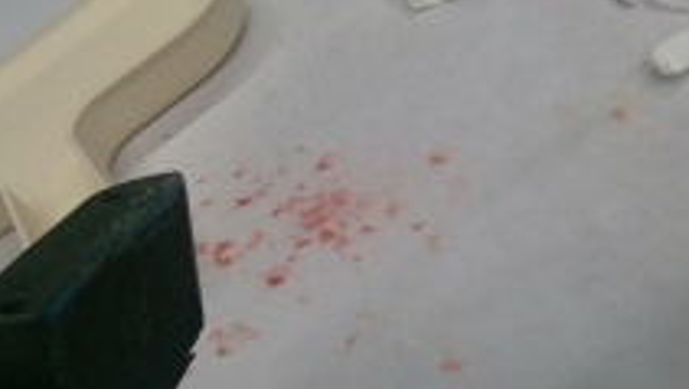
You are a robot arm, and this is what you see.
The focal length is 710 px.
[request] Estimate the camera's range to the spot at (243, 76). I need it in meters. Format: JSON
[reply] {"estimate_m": 0.235}
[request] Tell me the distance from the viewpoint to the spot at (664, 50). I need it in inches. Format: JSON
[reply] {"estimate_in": 6.7}
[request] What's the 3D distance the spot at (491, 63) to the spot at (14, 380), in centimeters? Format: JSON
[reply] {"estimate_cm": 15.4}
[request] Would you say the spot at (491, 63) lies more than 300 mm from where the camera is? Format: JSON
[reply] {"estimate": false}
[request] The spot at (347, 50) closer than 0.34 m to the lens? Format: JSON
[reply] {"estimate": true}
